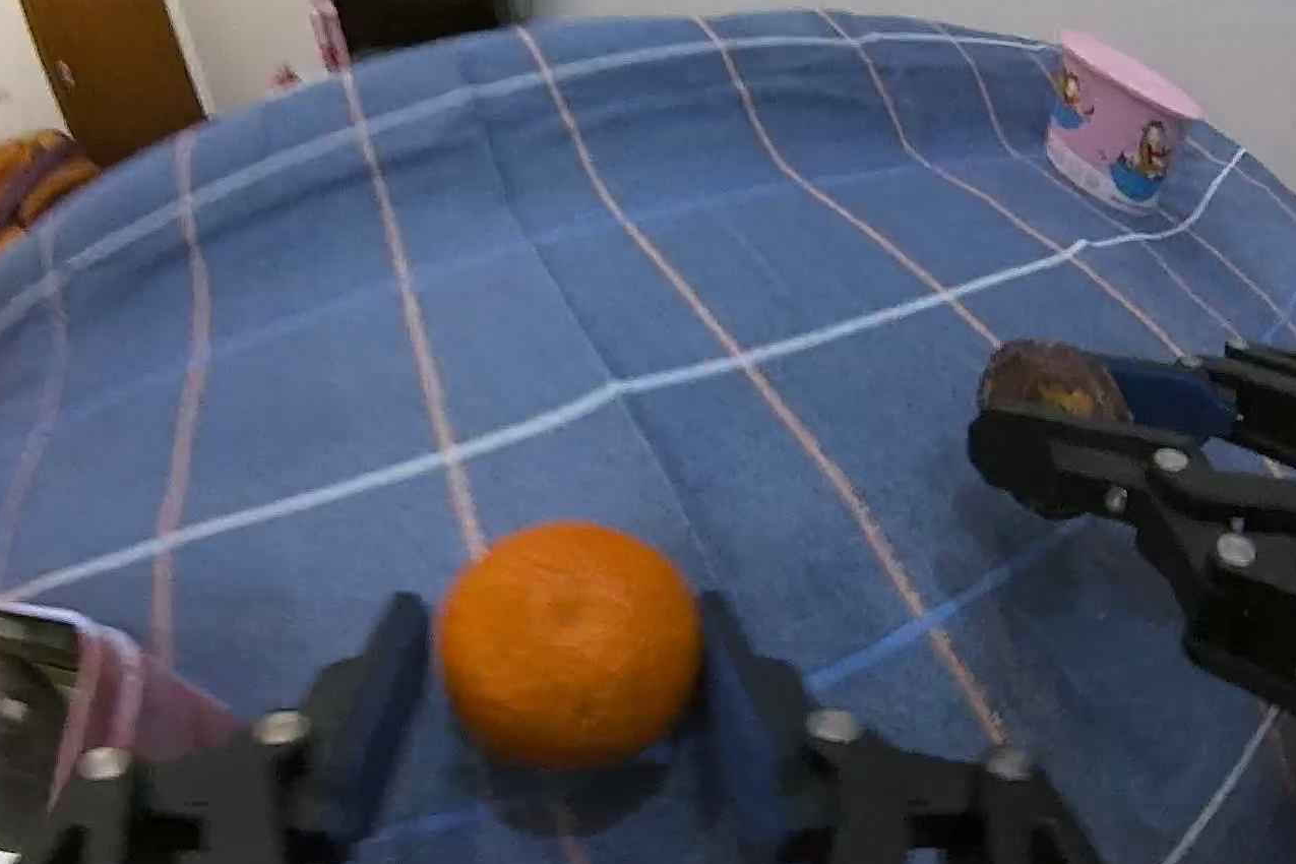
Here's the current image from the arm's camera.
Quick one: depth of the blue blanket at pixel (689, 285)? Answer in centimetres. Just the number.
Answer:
20.3
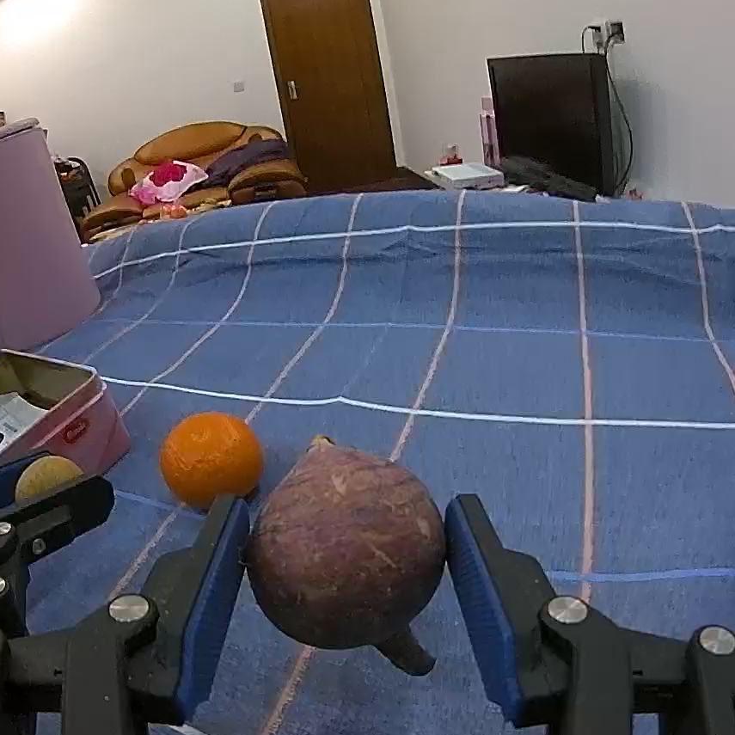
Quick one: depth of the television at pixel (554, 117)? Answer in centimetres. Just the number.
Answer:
152.9
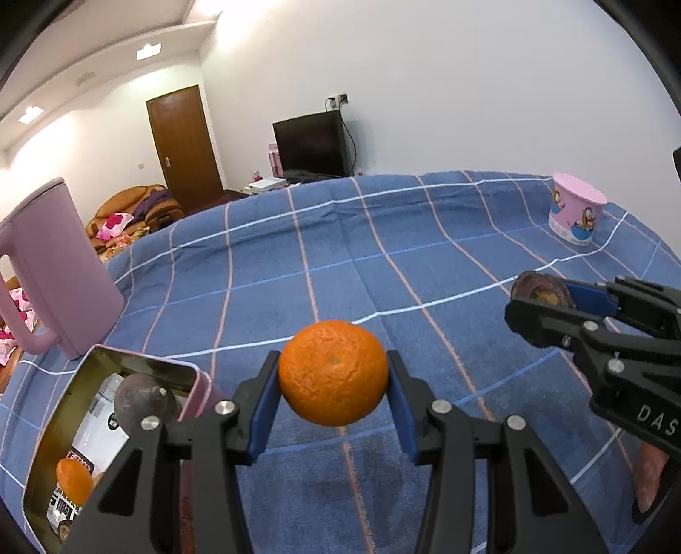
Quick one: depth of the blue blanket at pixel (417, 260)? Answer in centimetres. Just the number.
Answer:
26.7
